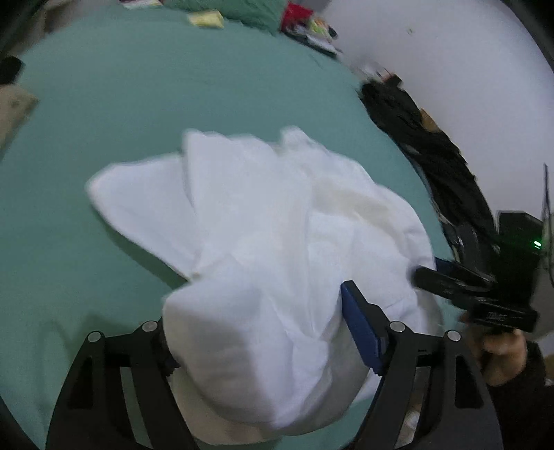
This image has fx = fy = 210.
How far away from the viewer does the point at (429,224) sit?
About 36.1 cm.
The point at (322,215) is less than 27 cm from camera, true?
Yes.
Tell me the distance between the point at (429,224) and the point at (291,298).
About 40.9 cm.
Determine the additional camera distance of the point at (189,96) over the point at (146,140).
About 5.4 cm.
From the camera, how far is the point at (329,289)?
About 11.6 cm.
